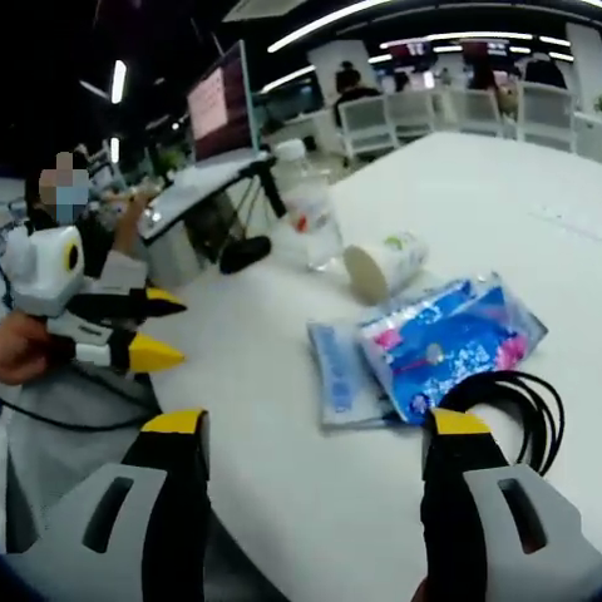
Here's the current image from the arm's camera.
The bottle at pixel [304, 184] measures 2 inches across.
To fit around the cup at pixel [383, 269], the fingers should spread 2 inches.
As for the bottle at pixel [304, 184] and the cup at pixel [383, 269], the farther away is the bottle.
